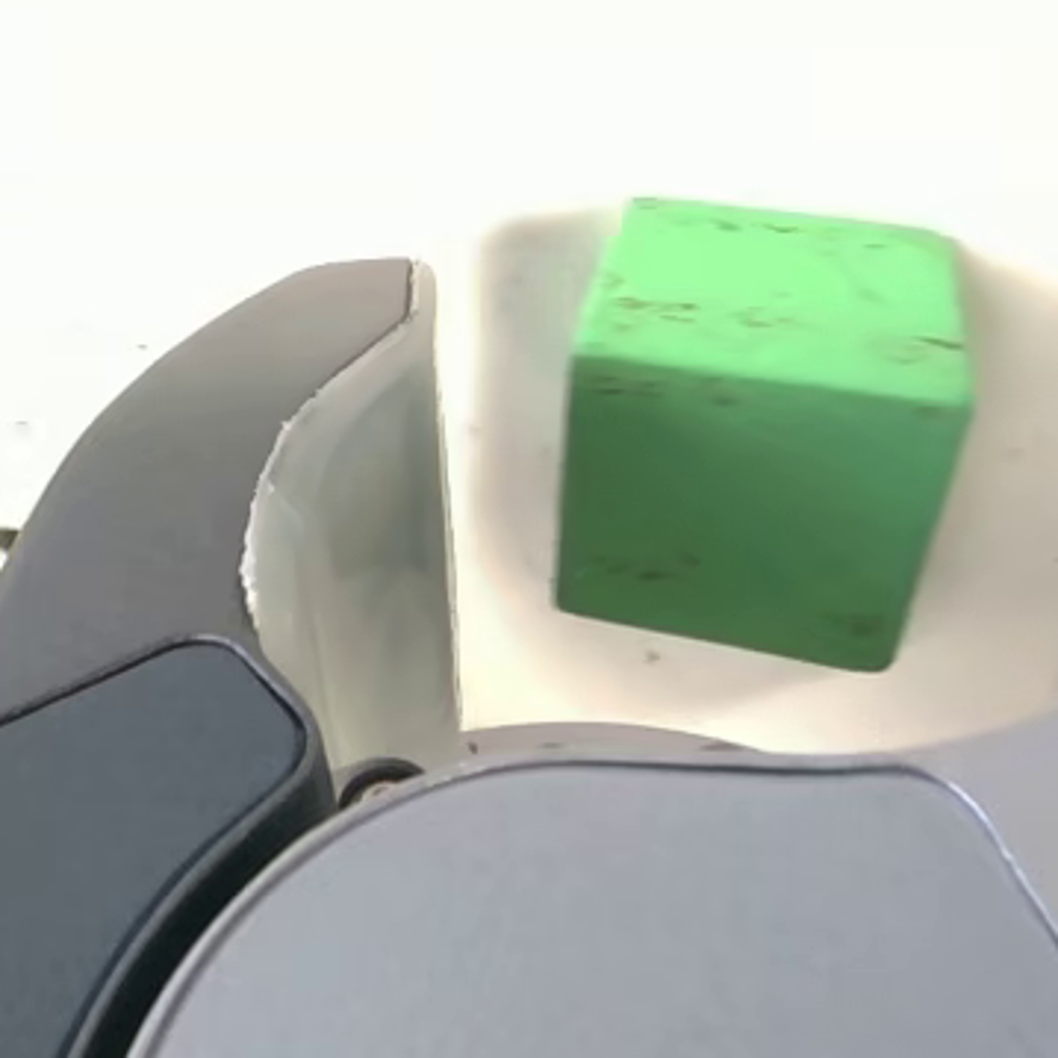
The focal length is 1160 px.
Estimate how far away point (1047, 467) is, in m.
0.16
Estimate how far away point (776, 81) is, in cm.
14.0
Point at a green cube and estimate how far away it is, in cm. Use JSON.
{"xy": [770, 363], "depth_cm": 12.1}
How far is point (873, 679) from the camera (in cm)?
18.8
